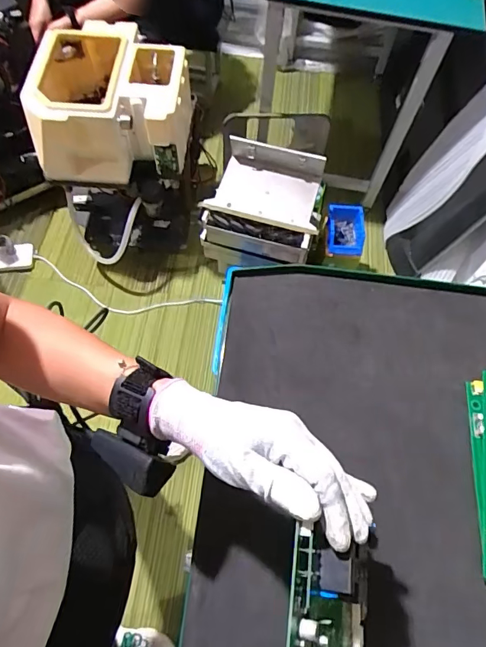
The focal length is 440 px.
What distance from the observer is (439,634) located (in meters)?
0.406

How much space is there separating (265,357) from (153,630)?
919 millimetres

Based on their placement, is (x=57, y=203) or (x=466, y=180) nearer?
(x=466, y=180)

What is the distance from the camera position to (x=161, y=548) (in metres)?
1.177

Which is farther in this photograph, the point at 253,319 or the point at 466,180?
the point at 466,180

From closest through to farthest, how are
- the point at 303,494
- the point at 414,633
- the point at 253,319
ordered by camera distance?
1. the point at 303,494
2. the point at 414,633
3. the point at 253,319

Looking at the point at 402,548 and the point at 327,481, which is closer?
the point at 327,481

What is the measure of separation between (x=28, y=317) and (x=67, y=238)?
4.346ft

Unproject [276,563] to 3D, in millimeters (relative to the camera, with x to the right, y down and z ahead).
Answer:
(32, 229, 420)

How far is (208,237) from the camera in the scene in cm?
125.6

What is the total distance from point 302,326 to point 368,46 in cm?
191.6

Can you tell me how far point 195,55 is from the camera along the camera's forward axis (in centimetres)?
185.1

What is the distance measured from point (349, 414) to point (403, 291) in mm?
177

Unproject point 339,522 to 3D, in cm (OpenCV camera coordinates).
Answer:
(6.0, 12.3, 27.1)

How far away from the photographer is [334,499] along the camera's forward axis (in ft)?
0.896

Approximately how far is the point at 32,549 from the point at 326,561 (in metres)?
0.209

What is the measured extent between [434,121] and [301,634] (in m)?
1.440

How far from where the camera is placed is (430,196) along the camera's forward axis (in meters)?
1.379

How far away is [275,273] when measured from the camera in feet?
1.825

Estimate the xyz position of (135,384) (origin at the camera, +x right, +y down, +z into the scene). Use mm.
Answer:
(-80, 45, 329)

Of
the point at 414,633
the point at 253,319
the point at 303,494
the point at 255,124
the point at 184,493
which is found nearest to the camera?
the point at 303,494

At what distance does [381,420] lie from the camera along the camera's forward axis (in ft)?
1.572

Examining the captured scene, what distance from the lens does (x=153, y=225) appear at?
149.4 centimetres
